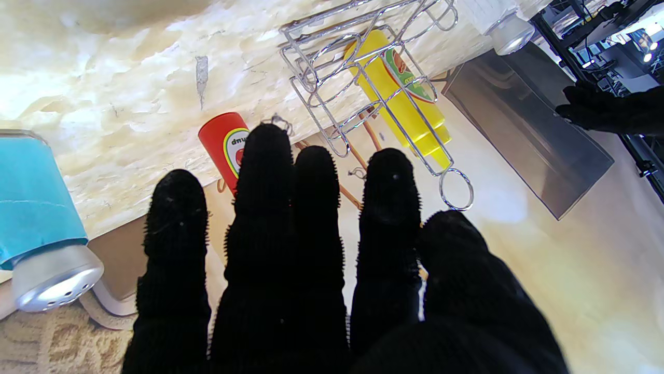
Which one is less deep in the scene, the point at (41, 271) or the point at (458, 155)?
The point at (41, 271)
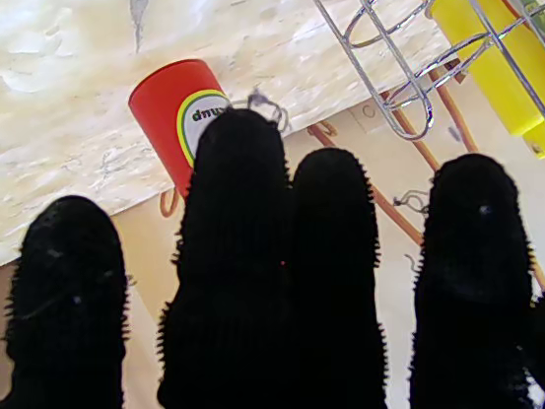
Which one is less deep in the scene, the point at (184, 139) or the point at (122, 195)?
The point at (184, 139)
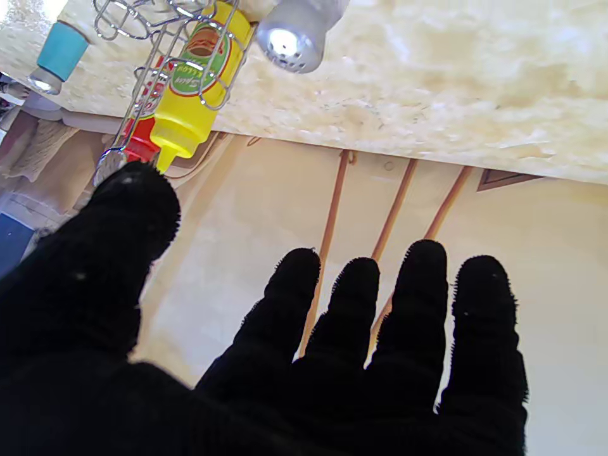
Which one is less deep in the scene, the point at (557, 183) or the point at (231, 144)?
The point at (557, 183)
